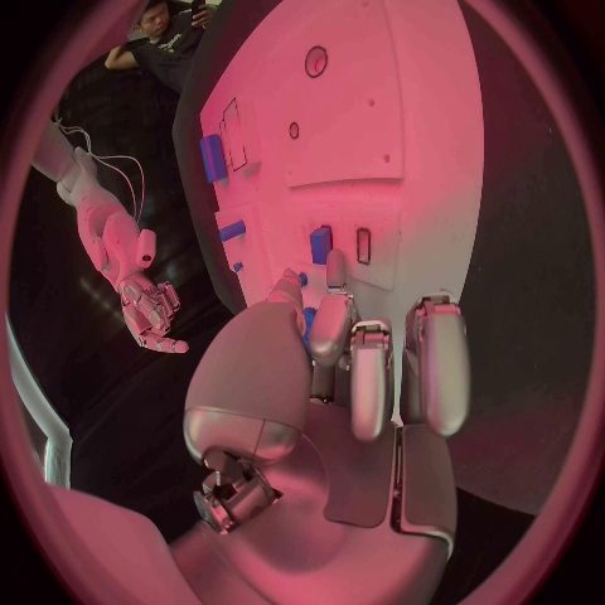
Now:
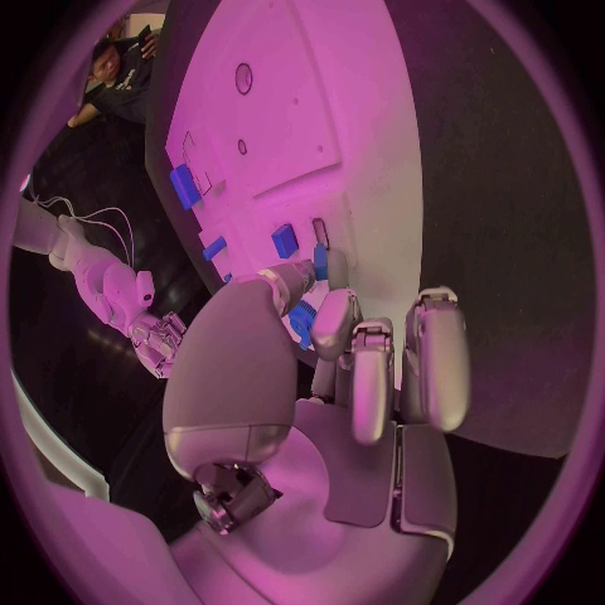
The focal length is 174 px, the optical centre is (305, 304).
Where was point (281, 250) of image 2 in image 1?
[319, 254]
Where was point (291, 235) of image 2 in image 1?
[329, 239]
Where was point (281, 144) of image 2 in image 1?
[343, 140]
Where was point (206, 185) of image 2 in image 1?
[239, 161]
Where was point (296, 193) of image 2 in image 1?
[344, 196]
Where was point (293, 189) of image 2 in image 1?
[341, 191]
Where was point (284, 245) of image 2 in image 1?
[324, 249]
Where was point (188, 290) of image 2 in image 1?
[187, 270]
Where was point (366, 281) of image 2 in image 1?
[397, 307]
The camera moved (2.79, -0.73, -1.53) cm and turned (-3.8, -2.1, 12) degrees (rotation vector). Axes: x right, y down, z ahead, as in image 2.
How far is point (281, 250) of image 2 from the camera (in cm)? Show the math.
Match in image 1: (319, 254)
Lens distortion: too large to triangulate
Depth ≈ 15.7 cm
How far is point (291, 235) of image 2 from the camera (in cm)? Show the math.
Match in image 1: (329, 239)
Lens distortion: too large to triangulate
Depth ≈ 15.8 cm
